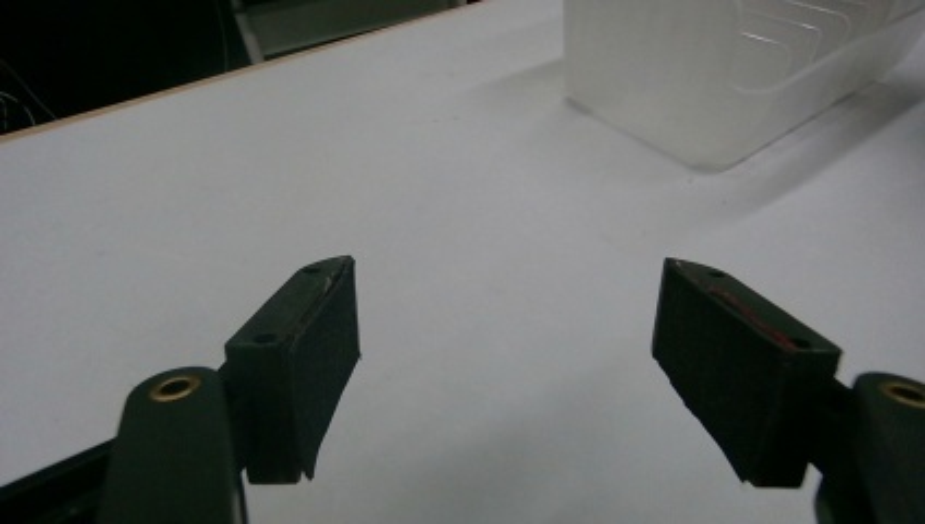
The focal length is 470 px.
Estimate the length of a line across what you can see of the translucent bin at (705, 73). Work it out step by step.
Real span ≈ 19.7 cm
Edge pixels: (568, 85), (867, 85)
Span in pixels = 867 − 568 = 299 px
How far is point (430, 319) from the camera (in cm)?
20.2
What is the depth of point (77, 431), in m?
0.176
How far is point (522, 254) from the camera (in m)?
0.226
